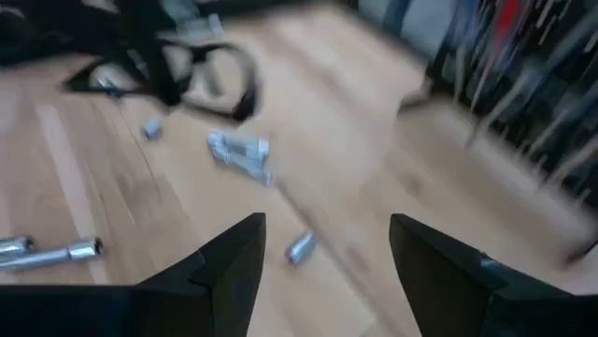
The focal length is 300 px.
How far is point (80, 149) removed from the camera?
0.321 m

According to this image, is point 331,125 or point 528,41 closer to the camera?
point 528,41

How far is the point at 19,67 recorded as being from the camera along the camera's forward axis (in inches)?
15.29

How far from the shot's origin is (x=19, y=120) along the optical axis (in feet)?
1.099

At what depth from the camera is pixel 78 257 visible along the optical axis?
0.812 ft

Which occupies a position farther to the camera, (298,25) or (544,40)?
(298,25)

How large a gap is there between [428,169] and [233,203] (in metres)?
0.238

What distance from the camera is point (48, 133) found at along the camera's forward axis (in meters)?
0.328

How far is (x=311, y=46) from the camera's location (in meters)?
0.522

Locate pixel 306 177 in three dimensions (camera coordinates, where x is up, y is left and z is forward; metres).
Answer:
(-0.008, -0.006, 0.338)

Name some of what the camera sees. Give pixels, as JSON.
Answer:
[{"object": "glasses", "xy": [220, 69]}]

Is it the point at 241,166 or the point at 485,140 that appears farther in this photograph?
the point at 485,140

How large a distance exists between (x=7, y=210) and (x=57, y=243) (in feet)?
0.203

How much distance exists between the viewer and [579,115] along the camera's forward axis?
275 millimetres

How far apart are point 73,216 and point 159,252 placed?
0.089 m

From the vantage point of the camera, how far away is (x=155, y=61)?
163 millimetres

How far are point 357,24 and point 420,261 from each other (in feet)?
2.010

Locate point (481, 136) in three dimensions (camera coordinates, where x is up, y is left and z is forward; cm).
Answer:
(4.9, -25.9, 42.9)
